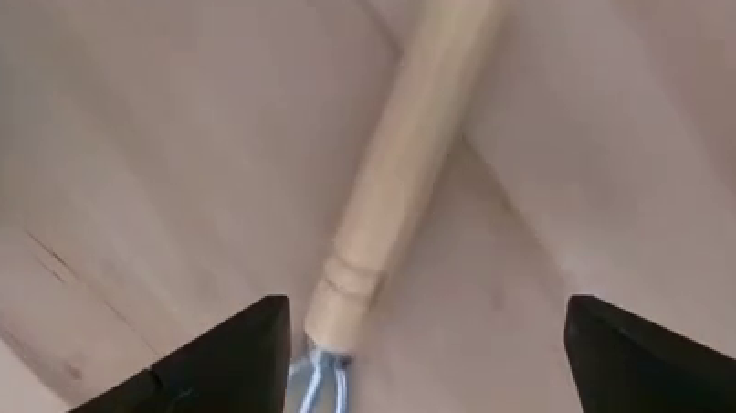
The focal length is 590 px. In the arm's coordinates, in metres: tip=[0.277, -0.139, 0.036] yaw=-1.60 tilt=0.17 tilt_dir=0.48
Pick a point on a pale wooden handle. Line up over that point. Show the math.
Pale wooden handle: pixel (417, 130)
Going straight down, the gripper lands at: (433, 263)
Gap right in the image ≈ -0.004 m
Gap up in the image ≈ 0.035 m
Image right, in the arm's axes = (cos(yaw), sin(yaw)) = (cos(-1.60), sin(-1.60)) = (-0.029, -1.000)
Image up, in the arm's axes = (-sin(yaw), cos(yaw)) = (1.000, -0.029)
Move = gap right × image right + gap up × image up = -0.004 × (-0.029, -1.000) + 0.035 × (1.000, -0.029) = (0.035, 0.003) m
Goal = tip + move = (0.277, -0.139) + (0.035, 0.003) = (0.312, -0.136) m
Distance to move = √(0.035² + 0.003²) = 0.035 m
Lined up already (within 0.02 m)? 0.035 ≥ 0.02, so no
